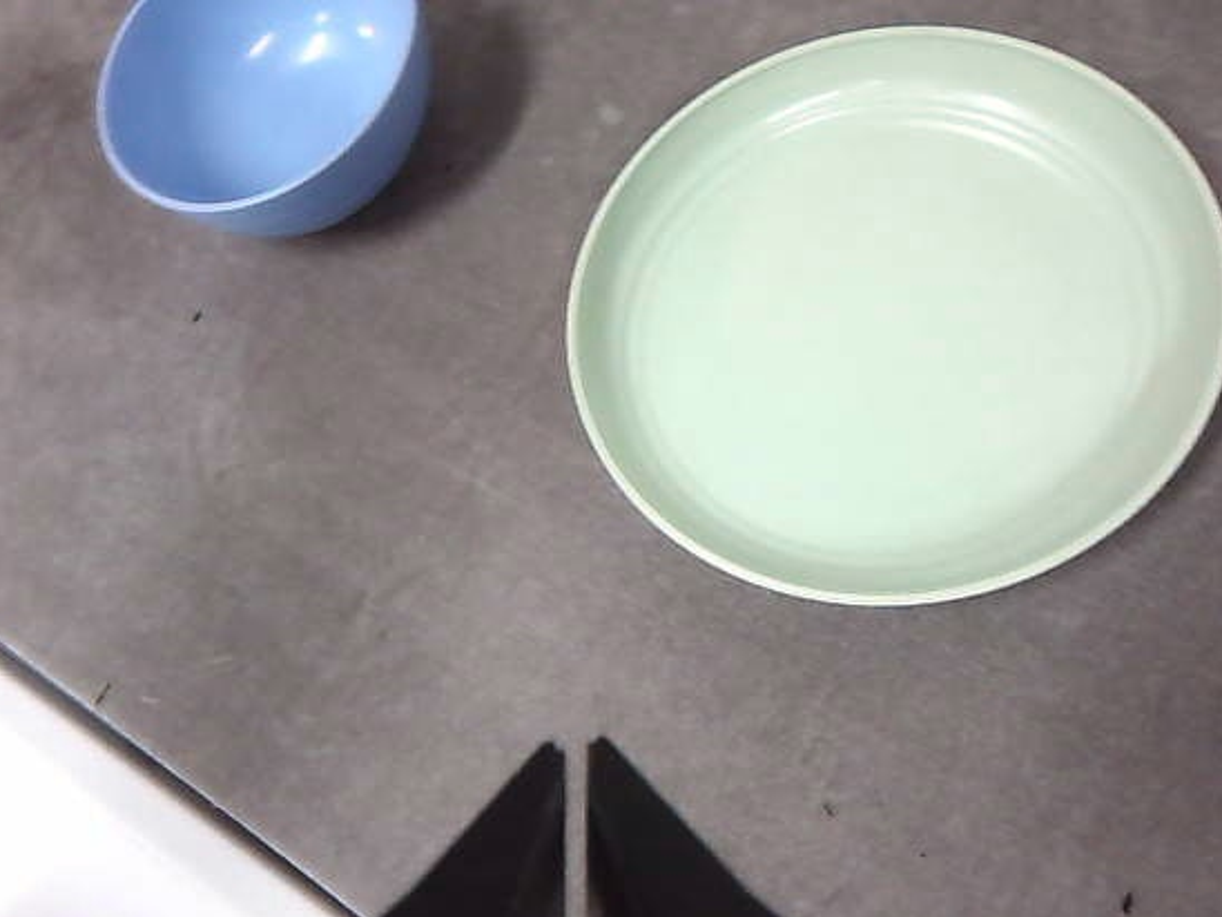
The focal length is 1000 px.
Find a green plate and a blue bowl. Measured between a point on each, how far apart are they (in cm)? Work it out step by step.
Green plate: pixel (902, 311), depth: about 34.1 cm
Blue bowl: pixel (257, 117), depth: about 43.4 cm
Offset across the image: about 26.7 cm
Depth offset = 43.4 - 34.1 = 9.3 cm
Straight-line distance = sqrt(offset across the image^2 + depth offset^2) = sqrt(26.7^2 + 9.3^2) = 28.3 cm
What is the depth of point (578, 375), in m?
0.34
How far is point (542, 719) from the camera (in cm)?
33.3
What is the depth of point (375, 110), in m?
0.36
